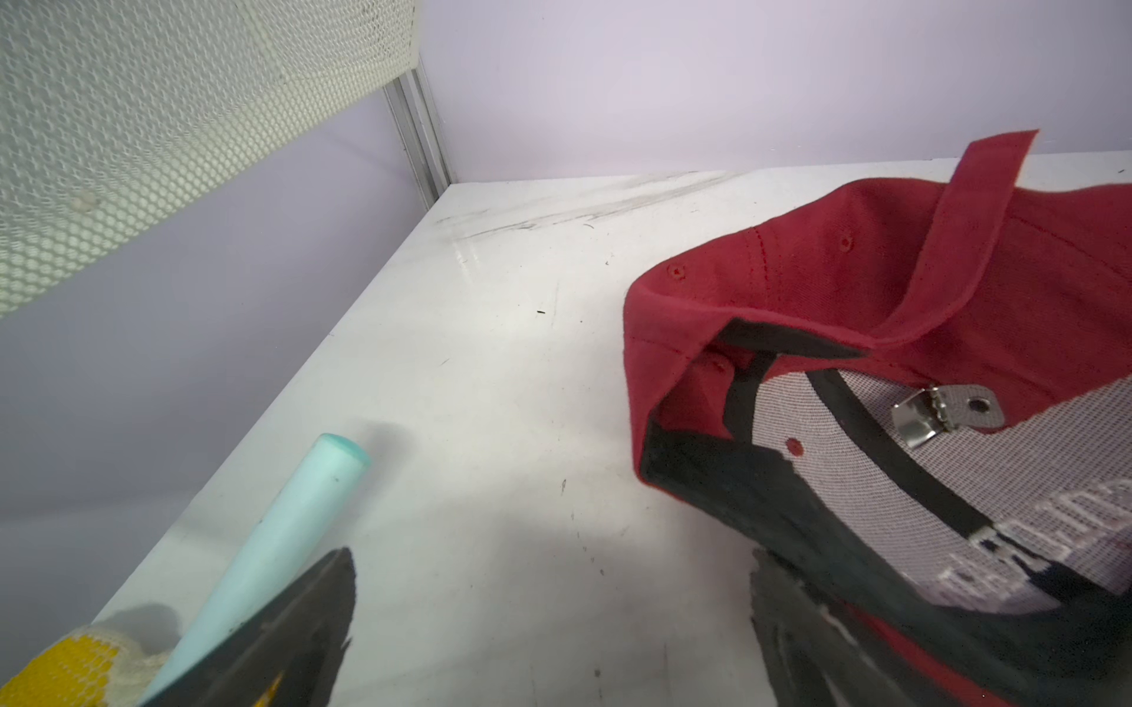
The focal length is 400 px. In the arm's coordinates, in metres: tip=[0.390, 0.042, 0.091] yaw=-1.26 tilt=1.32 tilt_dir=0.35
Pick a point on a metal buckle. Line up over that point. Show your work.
Metal buckle: at (945, 408)
Going straight down, the gripper lands at: (586, 656)
Error right in the picture ≈ 0.151 m
Error up in the picture ≈ 0.066 m
Picture right, in the arm's axes = (cos(yaw), sin(yaw)) = (cos(-1.26), sin(-1.26)) = (0.306, -0.952)
Picture up, in the arm's axes = (-sin(yaw), cos(yaw)) = (0.952, 0.306)
Move = error right · picture right + error up · picture up = 0.151 · (0.306, -0.952) + 0.066 · (0.952, 0.306) = (0.109, -0.124) m
New position = tip + move = (0.390, 0.042) + (0.109, -0.124) = (0.499, -0.082) m
Length of the move = √(0.109² + (-0.124)²) = 0.165 m
Lined up already (within 0.02 m)? 0.165 ≥ 0.02, so no
